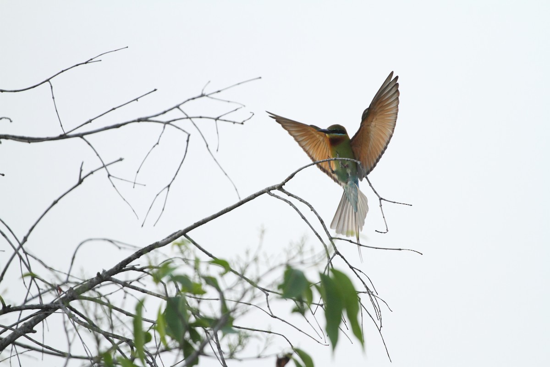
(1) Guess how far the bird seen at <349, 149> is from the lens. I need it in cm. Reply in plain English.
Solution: The bird seen at <349, 149> appears at a camera distance of 142.7 centimetres.
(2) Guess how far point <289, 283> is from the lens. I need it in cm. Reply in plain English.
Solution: Point <289, 283> appears at a camera distance of 69.7 centimetres.
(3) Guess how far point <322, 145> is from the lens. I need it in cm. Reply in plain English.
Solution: Point <322, 145> appears at a camera distance of 146.0 centimetres.
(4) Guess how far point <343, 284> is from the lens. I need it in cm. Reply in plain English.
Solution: Point <343, 284> appears at a camera distance of 70.6 centimetres.
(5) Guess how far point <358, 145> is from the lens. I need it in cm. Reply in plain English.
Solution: Point <358, 145> appears at a camera distance of 140.7 centimetres.
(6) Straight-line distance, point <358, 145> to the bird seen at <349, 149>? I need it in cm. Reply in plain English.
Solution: The Euclidean distance from point <358, 145> to the bird seen at <349, 149> measures 2.4 centimetres.
